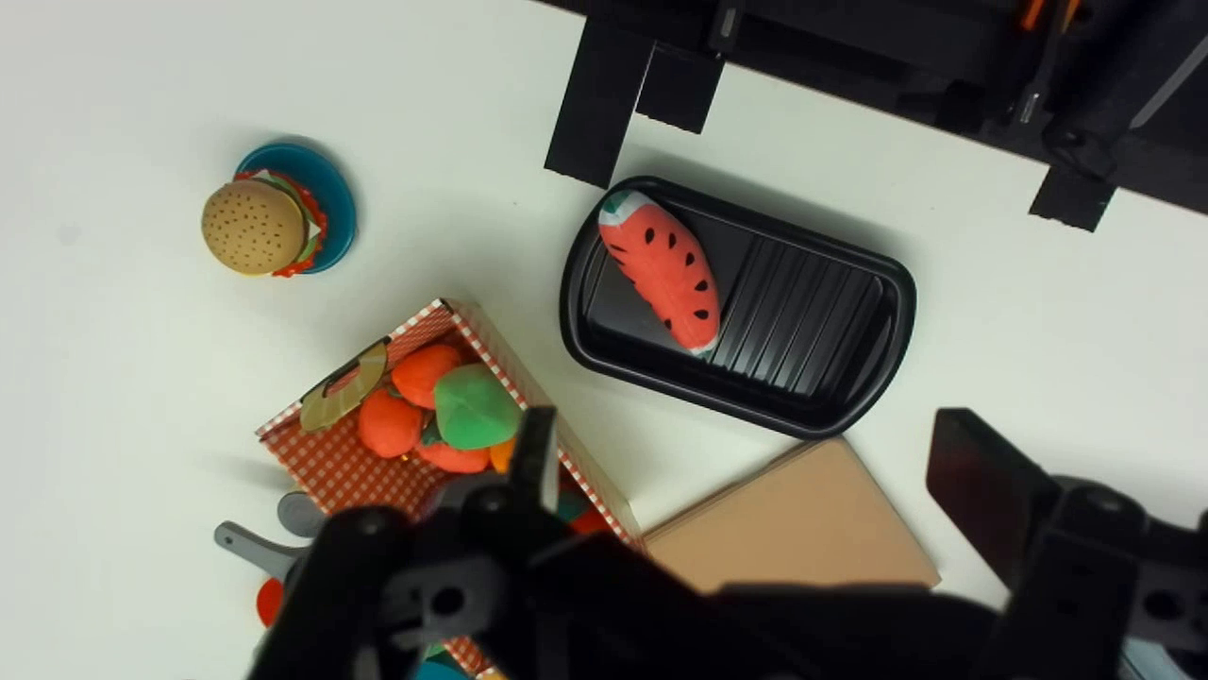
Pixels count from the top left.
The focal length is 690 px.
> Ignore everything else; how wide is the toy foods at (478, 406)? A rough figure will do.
2 inches
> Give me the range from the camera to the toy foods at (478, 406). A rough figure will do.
19 inches
